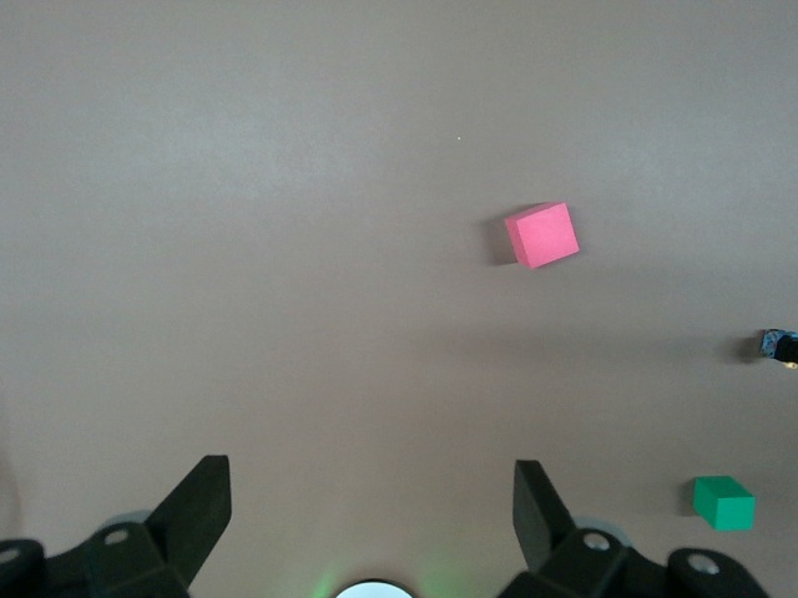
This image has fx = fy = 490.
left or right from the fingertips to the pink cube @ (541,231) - right
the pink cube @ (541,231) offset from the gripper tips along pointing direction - 39.7 centimeters
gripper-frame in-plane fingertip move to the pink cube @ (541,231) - 16.8 centimeters right, then 11.1 centimeters up
